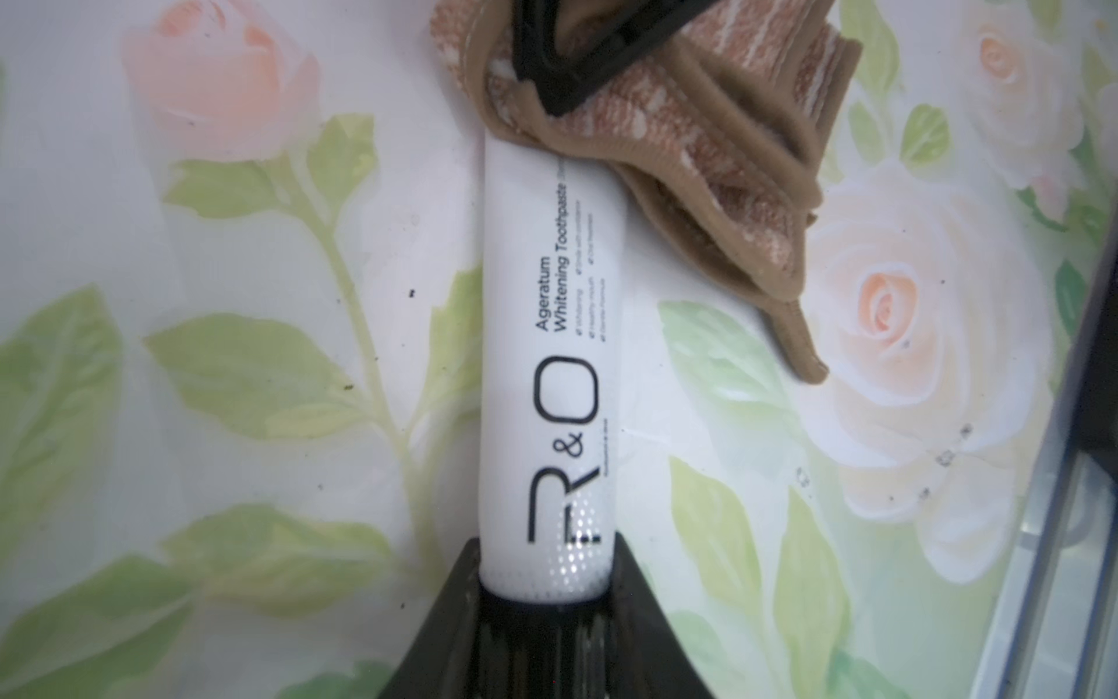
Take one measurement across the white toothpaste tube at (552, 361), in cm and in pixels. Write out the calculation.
Actual span ~ 9.3 cm
Opposite edges: (548, 603), (556, 155)
Apparent span = sqrt((556 - 548)**2 + (603 - 155)**2) = 448 px
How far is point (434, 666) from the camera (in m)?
0.061
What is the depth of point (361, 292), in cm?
9.9
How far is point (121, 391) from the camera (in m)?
0.085
